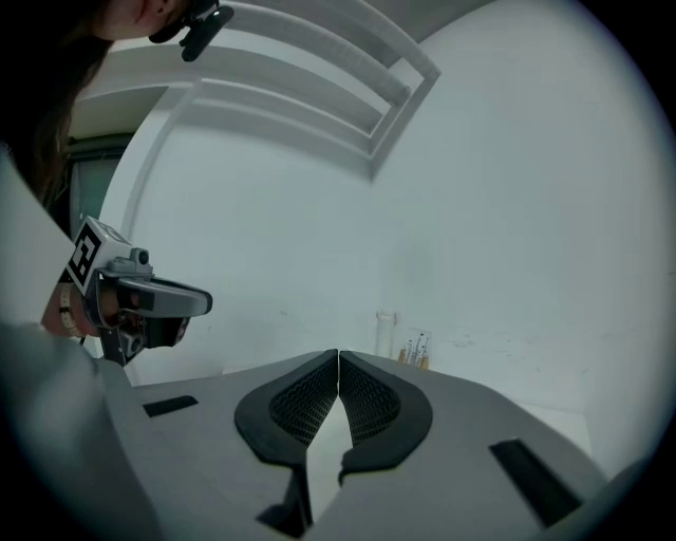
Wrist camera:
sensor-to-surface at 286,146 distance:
53.8 cm
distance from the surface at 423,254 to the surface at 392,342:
34.7 cm
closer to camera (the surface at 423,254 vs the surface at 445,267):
The surface at 445,267
